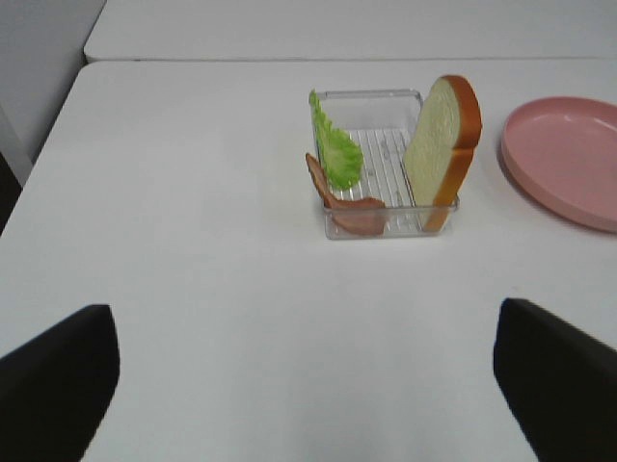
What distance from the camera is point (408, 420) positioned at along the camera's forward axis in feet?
1.223

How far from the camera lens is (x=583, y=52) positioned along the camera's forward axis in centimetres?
73.7

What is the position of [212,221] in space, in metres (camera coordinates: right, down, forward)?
(-0.099, 0.013, 0.500)

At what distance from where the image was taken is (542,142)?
585 millimetres

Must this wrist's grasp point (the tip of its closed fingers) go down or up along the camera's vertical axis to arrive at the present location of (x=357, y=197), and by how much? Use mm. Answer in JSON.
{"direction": "up", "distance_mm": 45}

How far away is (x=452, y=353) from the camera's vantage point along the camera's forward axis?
41.0cm

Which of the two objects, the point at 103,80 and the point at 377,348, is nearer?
the point at 377,348

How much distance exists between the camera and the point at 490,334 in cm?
42.2

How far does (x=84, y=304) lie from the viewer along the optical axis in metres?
0.433

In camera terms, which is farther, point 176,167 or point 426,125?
point 176,167

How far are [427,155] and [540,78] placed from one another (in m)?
0.326

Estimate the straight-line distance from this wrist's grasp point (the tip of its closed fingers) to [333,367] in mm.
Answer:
296

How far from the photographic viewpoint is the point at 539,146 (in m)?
0.580

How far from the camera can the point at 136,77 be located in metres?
0.670

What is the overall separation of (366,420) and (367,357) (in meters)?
0.051

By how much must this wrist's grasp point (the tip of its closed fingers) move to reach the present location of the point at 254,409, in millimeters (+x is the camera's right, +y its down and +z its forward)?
(-40, 125, 254)

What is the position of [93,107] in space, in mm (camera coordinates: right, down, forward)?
(-276, -134, 623)

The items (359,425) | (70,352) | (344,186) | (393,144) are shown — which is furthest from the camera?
(393,144)

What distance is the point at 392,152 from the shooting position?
1.899ft

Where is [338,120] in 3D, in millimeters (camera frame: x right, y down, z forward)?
(40, -112, 596)

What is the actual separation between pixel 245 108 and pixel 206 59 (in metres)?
0.134

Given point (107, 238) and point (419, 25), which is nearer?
point (107, 238)

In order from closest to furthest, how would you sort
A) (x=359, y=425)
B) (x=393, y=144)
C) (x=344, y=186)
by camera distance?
(x=359, y=425) → (x=344, y=186) → (x=393, y=144)

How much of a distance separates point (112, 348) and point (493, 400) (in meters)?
0.352

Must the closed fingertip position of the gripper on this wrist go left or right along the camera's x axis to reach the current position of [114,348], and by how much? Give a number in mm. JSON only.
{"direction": "left", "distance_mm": 48}

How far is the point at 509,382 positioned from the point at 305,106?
1.814 ft

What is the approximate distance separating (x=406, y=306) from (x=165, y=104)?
409 mm
